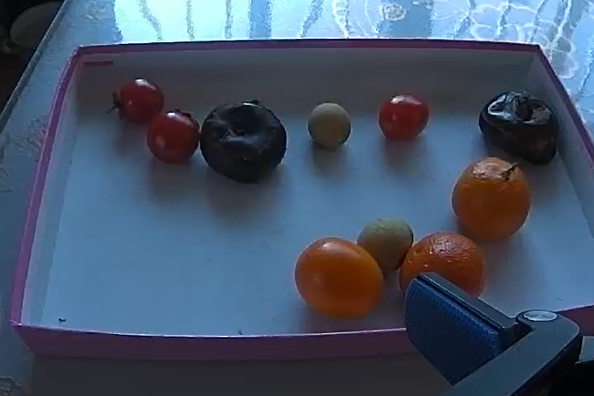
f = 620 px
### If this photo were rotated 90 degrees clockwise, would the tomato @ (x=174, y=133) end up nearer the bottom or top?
top

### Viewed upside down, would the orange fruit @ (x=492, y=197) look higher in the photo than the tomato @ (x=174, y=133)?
yes

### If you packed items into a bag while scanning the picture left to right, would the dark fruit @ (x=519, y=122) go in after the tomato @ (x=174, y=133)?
yes

